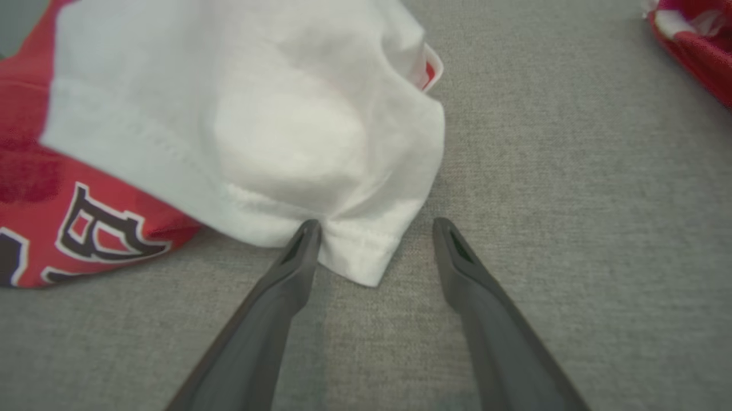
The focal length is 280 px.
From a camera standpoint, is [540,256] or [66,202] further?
[66,202]

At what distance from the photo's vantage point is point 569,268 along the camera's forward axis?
8.8cm

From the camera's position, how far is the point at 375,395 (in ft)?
0.264

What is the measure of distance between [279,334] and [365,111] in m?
0.068

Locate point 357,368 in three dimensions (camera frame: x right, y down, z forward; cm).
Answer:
(-0.2, 4.9, 8.4)

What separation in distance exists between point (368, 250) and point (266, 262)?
0.040 meters

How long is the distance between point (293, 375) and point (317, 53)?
10.3 cm

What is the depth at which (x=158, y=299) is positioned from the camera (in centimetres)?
10.6

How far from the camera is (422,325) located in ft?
0.286

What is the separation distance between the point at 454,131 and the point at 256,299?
10.6 cm

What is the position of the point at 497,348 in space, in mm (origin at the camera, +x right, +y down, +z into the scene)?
(30, 32, 63)

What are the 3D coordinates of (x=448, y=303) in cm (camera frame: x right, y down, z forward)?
(2.7, 3.1, 8.9)

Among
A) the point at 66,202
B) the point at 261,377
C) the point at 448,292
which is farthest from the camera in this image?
the point at 66,202

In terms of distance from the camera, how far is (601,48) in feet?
0.487

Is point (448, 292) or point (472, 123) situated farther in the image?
point (472, 123)

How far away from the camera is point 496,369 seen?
0.198ft

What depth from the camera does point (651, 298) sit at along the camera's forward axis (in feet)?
0.264

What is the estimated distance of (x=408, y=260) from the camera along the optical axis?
0.323ft

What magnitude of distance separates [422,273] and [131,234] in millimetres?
104

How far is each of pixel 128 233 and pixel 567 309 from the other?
0.485ft

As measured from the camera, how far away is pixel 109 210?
10.7 centimetres

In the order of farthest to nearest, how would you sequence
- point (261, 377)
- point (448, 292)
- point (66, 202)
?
point (66, 202), point (448, 292), point (261, 377)
